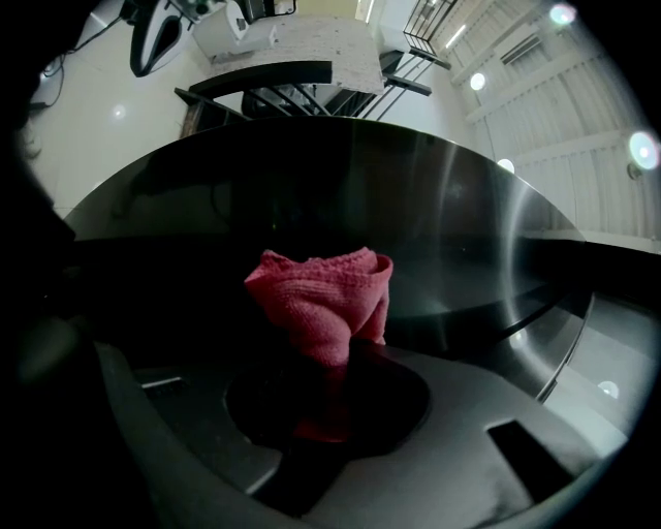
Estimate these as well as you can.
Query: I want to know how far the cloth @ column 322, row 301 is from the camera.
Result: About 7.9 centimetres
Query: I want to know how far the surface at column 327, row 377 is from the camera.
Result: About 7.6 centimetres
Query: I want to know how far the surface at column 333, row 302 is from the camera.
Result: About 8.0 centimetres
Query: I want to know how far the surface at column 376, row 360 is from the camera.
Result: About 6.9 centimetres
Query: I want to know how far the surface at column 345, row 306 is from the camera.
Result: About 8.1 centimetres
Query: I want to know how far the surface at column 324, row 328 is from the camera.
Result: About 7.6 centimetres
